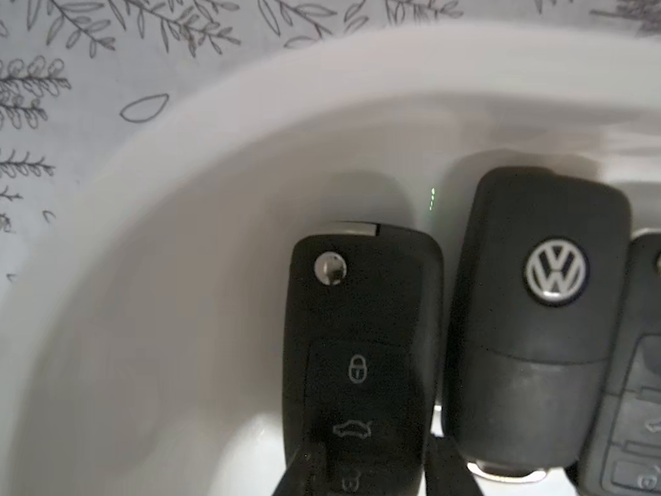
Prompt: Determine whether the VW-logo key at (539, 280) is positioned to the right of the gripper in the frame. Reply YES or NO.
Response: YES

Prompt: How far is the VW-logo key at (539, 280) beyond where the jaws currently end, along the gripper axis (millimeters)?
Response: The forward distance from the fingertips along the gripper's axis to the VW-logo key at (539, 280) is 12mm.

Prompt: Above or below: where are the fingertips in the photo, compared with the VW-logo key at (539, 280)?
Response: The fingertips appear below the VW-logo key at (539, 280) in the photo.

